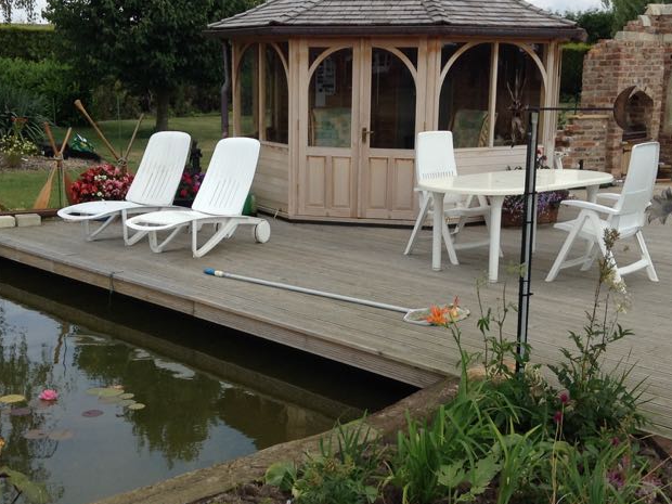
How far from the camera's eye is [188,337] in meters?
7.12

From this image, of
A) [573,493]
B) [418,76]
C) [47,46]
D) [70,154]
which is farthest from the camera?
[47,46]

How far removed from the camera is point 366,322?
607cm

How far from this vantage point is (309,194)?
32.0 ft

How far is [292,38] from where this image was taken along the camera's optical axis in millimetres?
9450

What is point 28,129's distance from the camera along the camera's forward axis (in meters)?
15.9

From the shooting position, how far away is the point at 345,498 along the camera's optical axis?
3257mm

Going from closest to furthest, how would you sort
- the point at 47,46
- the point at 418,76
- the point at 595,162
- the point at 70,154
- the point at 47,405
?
the point at 47,405 < the point at 418,76 < the point at 595,162 < the point at 70,154 < the point at 47,46

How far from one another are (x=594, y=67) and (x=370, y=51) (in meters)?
5.69

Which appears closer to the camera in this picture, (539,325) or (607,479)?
(607,479)

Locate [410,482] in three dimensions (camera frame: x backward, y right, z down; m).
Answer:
(-3.58, 0.29, 0.89)

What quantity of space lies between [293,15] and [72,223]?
321cm

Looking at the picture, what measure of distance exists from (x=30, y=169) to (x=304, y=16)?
7046 mm

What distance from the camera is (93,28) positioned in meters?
18.1

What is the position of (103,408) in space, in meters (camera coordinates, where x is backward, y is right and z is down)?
(-5.64, -1.41, 0.95)

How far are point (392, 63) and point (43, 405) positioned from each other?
523 cm

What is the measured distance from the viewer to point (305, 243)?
870 centimetres

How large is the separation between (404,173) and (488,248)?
4.51 ft

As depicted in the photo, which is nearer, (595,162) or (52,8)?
(595,162)

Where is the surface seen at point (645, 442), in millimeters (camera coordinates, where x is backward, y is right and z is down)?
(-4123, 1383, 852)

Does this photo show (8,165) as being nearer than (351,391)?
No

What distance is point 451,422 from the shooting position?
12.5ft

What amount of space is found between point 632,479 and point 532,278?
3944 mm
